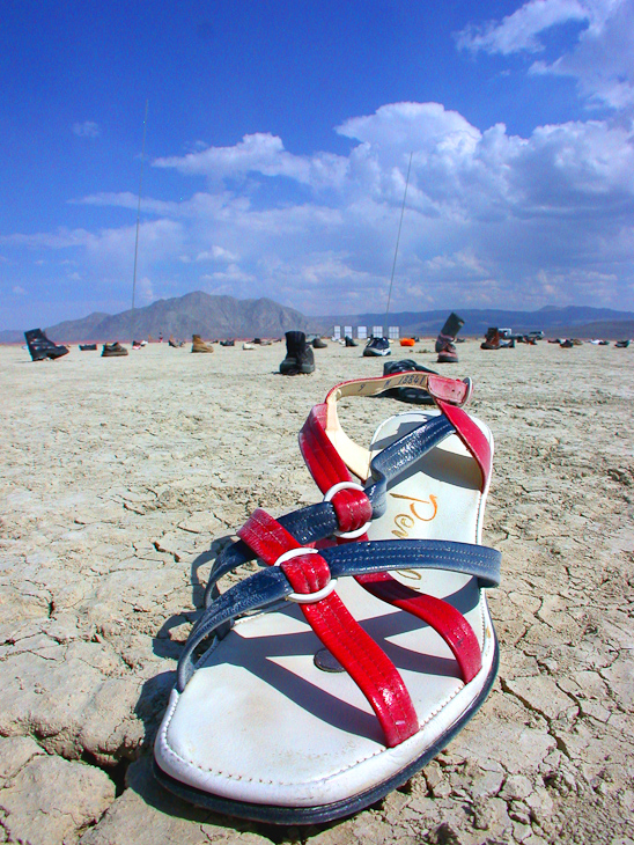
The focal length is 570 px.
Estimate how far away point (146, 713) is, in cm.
19.3
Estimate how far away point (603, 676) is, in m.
0.20
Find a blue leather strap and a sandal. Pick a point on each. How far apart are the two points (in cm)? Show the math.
Blue leather strap: at (339, 567), depth ≈ 17.8 cm
Sandal: at (343, 623), depth ≈ 17.5 cm
Gap across the image ≈ 1.6 cm
Depth gap = 17.8 - 17.5 = 0.3 cm
Distance = √(gap across the image² + depth gap²) = √(1.6² + 0.3²) = 1.6 cm
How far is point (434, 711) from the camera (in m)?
0.17
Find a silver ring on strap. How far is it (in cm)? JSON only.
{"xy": [306, 595], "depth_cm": 17.4}
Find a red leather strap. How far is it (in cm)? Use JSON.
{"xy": [385, 582], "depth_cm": 20.2}
